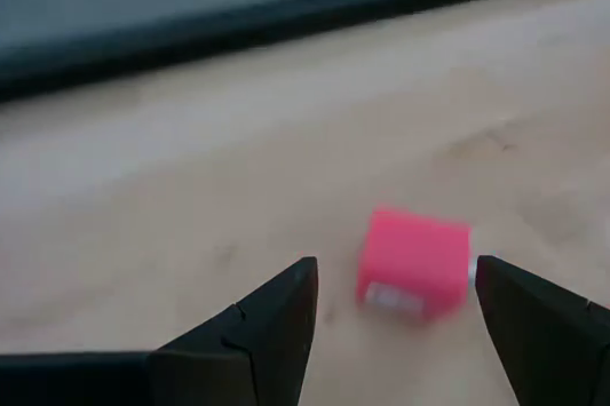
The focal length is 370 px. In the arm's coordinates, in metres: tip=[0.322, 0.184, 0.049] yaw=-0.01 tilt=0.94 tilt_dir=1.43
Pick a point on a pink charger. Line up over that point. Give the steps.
Pink charger: at (416, 257)
Where the gripper would land: (362, 322)
Gap right in the image ≈ 0.015 m
Gap up in the image ≈ 0.015 m
Image right, in the arm's axes = (cos(yaw), sin(yaw)) = (cos(-0.01), sin(-0.01)) = (1.000, -0.010)
Image up, in the arm's axes = (-sin(yaw), cos(yaw)) = (0.010, 1.000)
Move = gap right × image right + gap up × image up = 0.015 × (1.000, -0.010) + 0.015 × (0.010, 1.000) = (0.015, 0.015) m
New position = tip + move = (0.322, 0.184) + (0.015, 0.015) = (0.337, 0.199) m
Distance to move = √(0.015² + 0.015²) = 0.021 m
Already lined up (within 0.02 m)? 0.021 ≥ 0.02, so no
